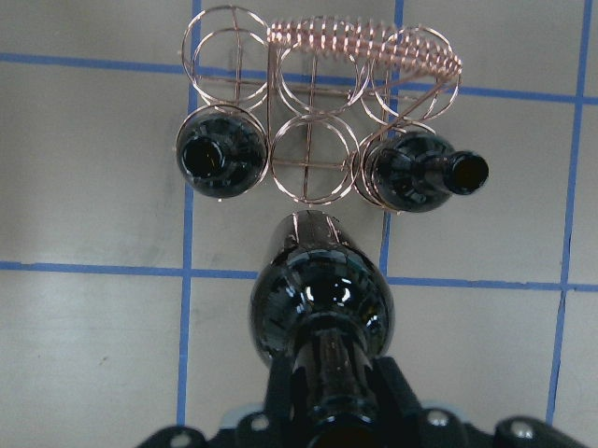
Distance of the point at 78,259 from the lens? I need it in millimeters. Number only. 505
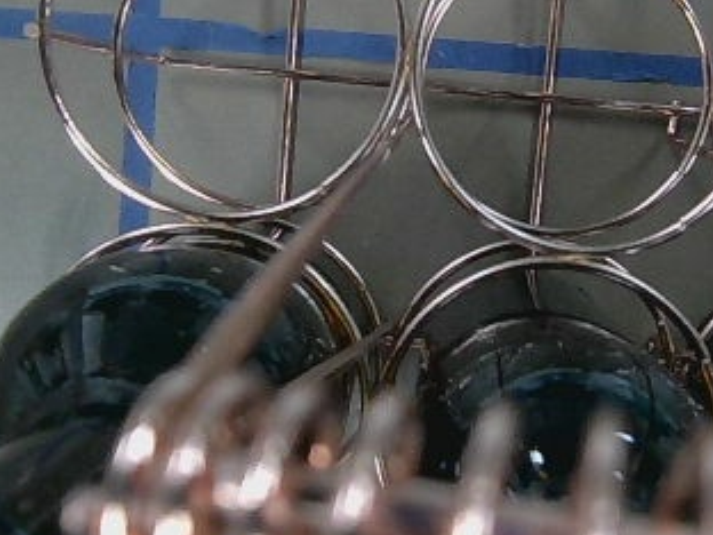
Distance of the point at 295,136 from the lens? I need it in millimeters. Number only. 367
